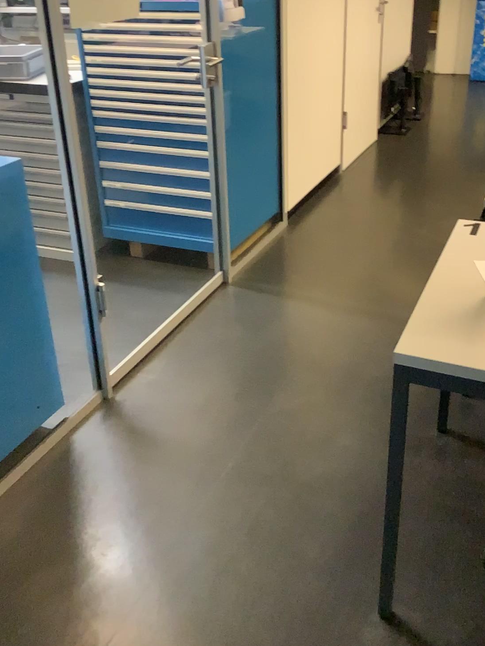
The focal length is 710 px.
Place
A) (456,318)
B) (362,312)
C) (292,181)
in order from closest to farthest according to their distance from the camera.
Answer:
(456,318), (362,312), (292,181)

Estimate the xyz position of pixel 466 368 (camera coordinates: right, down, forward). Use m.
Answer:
(0.43, 0.09, 1.34)

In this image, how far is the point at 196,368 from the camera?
108 inches

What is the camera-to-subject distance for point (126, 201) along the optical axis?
357 cm

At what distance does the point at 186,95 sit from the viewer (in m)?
3.16

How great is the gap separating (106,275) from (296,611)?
2.11m

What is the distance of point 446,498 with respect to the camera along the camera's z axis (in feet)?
6.72

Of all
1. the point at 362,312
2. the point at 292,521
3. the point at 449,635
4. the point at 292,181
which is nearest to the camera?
the point at 449,635

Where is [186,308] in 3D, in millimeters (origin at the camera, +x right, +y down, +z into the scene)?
(-242, -63, 3069)

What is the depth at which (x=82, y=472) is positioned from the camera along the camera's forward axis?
223cm

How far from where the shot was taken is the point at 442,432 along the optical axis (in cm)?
231

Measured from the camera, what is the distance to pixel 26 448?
229cm

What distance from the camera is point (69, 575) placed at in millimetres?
1880

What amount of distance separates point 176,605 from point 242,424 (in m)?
0.75

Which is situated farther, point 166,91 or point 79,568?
point 166,91

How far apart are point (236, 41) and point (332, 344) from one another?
4.76 feet

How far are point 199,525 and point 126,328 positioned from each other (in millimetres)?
1175

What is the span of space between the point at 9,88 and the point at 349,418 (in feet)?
7.52

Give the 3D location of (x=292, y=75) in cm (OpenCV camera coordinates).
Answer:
(28, -137, 383)

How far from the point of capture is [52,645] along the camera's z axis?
1.71 meters

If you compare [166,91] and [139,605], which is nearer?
[139,605]

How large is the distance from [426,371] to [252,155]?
8.05ft

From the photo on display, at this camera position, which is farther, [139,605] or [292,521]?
[292,521]
